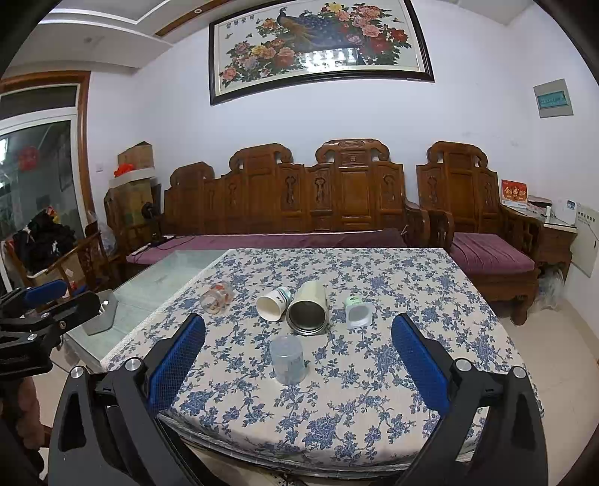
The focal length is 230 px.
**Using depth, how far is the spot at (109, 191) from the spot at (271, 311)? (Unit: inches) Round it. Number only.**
84

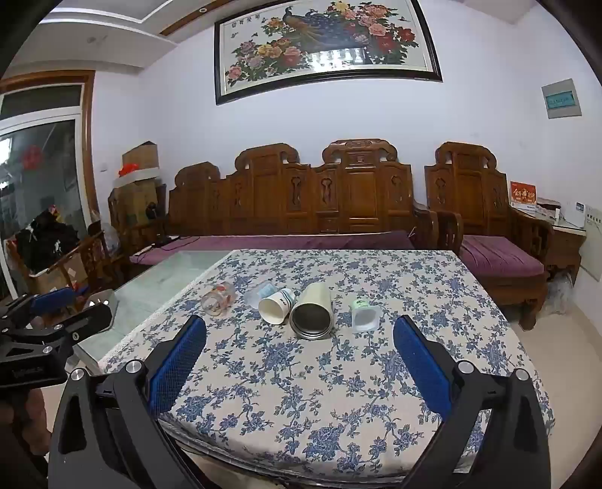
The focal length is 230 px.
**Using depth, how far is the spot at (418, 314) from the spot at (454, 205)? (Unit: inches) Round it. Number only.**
48

